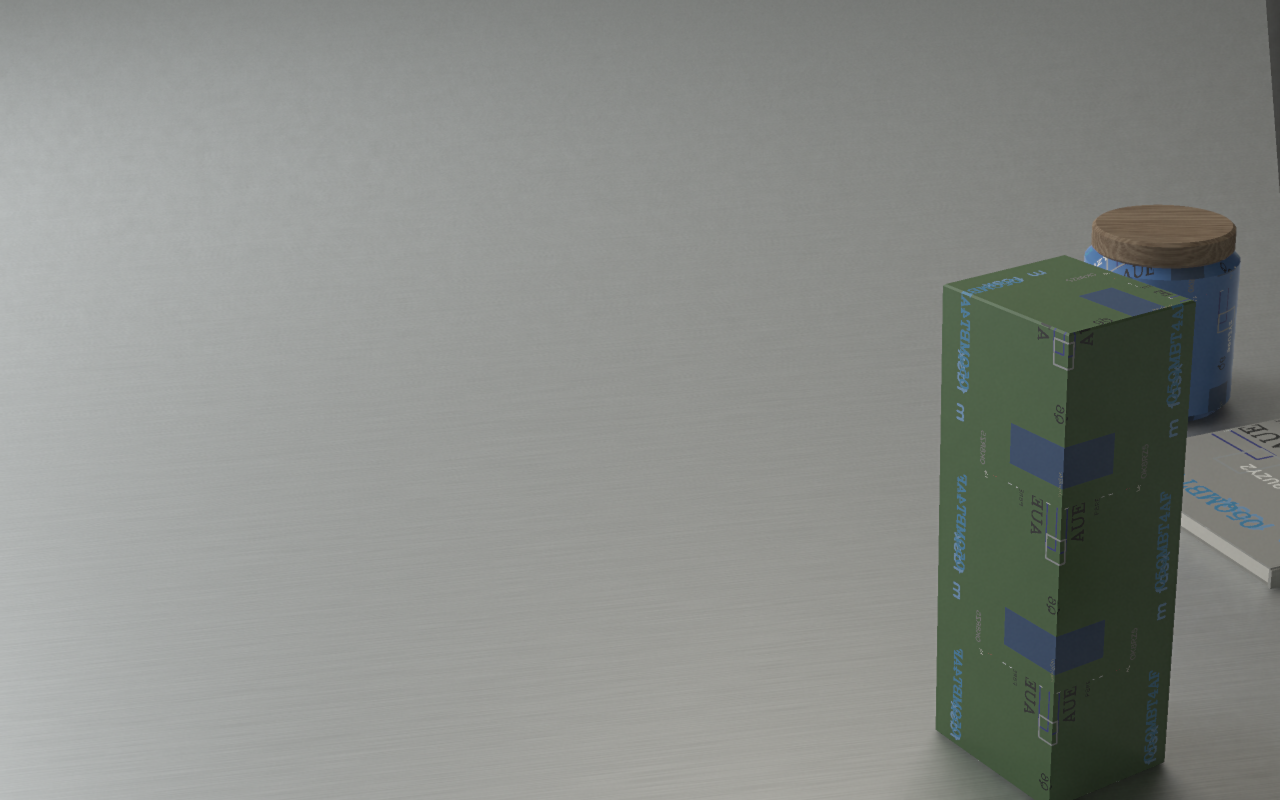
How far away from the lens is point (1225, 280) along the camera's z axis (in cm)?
107.0

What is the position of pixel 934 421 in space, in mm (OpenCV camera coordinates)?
(172, 13, 1116)

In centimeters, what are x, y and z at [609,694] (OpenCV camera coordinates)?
(-1.3, 13.0, 84.4)

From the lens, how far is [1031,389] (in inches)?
27.47

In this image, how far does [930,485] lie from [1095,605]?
31.2 cm

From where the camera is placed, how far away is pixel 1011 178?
159.5 cm

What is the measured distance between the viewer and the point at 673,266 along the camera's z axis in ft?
4.63

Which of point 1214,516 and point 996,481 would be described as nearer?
point 996,481

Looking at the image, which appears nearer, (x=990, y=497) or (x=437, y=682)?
(x=990, y=497)

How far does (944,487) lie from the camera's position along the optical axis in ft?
2.49

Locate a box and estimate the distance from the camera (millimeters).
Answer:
(1060, 521), 700 millimeters

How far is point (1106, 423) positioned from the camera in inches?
27.40

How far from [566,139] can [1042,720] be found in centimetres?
113.4

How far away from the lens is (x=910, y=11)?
7.554ft

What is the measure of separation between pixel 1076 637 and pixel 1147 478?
6.6cm

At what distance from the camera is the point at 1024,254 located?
140.2 centimetres

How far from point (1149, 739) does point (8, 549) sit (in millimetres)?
594

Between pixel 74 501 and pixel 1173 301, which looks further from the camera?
pixel 74 501
